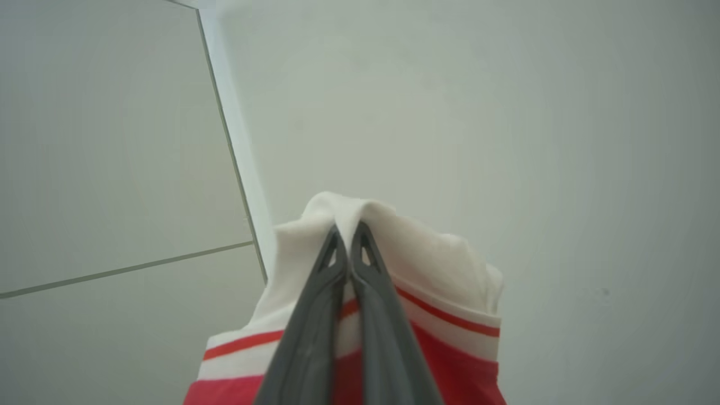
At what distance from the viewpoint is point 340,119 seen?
0.565 metres

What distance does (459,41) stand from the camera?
458 millimetres

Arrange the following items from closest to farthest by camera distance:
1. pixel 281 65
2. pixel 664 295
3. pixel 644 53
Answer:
1. pixel 664 295
2. pixel 644 53
3. pixel 281 65

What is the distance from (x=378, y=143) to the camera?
539mm

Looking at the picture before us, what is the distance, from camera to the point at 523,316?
0.426m

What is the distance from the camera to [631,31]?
0.364 metres

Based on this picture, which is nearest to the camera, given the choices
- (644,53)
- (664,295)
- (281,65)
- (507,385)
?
(664,295)

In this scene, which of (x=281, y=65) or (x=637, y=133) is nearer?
(x=637, y=133)

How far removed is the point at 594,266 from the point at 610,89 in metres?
0.257

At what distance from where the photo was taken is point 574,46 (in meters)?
0.394

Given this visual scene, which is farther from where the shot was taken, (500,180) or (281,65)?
(281,65)

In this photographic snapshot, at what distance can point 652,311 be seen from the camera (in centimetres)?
31.3

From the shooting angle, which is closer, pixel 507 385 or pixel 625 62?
pixel 625 62

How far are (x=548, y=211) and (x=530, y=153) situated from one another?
0.099 metres

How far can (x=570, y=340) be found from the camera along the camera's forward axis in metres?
0.384

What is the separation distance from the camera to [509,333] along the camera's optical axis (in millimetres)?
444

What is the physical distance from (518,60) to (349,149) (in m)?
0.324

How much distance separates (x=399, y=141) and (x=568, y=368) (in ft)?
1.482

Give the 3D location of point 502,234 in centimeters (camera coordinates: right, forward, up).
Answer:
(23.1, 45.3, -1.7)

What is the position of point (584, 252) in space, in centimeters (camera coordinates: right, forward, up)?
(29.3, 35.8, -3.8)

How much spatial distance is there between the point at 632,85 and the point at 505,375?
484 millimetres

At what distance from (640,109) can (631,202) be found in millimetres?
168

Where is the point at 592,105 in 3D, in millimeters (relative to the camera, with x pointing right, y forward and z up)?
(339, 395, 174)
